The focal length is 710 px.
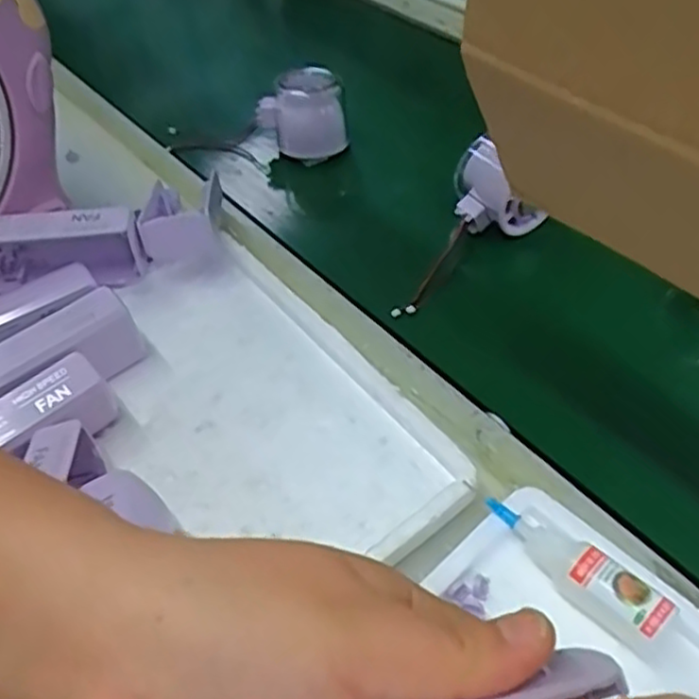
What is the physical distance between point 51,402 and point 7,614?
18.2cm

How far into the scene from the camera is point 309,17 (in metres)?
1.113

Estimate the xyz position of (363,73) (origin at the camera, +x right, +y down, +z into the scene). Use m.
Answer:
(0.025, -0.496, 1.280)

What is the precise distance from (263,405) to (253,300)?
77 mm

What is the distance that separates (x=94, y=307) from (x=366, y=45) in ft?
3.223

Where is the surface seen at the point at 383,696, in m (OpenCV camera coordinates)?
(0.008, 0.082, 0.169)

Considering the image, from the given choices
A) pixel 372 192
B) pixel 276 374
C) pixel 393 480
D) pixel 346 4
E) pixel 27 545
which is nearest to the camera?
pixel 27 545

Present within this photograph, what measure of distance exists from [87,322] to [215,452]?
9.9 centimetres

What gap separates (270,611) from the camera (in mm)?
167

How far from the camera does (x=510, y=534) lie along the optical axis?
0.329 meters

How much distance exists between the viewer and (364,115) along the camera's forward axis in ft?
4.548

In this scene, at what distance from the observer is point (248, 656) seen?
163 millimetres

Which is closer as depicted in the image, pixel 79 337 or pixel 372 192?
pixel 79 337

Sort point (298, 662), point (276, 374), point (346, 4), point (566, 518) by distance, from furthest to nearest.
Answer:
point (346, 4) → point (276, 374) → point (566, 518) → point (298, 662)

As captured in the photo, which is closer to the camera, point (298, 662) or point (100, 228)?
point (298, 662)

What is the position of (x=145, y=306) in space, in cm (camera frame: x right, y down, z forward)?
(-12.9, -2.7, 45.2)

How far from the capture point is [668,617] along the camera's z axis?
0.284 metres

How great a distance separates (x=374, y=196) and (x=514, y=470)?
126.3cm

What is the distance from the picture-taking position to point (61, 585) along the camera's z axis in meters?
0.183

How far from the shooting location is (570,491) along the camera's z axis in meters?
0.360

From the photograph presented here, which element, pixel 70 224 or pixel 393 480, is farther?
pixel 70 224

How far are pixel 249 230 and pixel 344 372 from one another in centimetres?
17.1

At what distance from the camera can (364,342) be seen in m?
0.437
